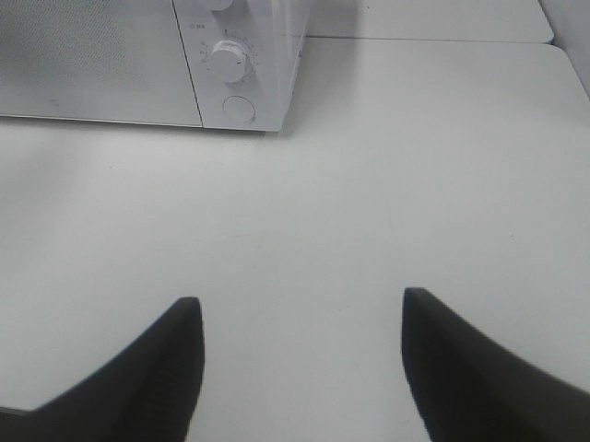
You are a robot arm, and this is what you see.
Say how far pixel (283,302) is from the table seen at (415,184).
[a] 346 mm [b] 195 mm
[b] 195 mm

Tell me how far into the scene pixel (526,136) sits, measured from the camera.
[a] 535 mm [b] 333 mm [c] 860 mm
[a] 535 mm

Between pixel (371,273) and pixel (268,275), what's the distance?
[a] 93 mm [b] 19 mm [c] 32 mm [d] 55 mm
[a] 93 mm

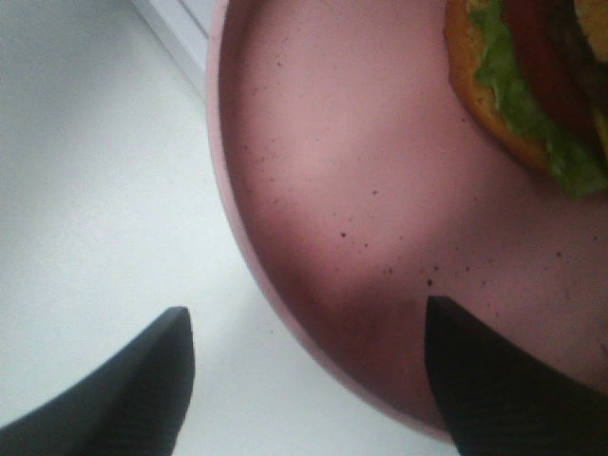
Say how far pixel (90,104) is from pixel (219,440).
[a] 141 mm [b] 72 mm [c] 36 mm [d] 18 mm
[a] 141 mm

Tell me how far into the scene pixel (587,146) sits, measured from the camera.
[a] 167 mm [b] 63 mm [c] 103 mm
[a] 167 mm

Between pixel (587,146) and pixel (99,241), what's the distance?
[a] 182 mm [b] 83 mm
[a] 182 mm

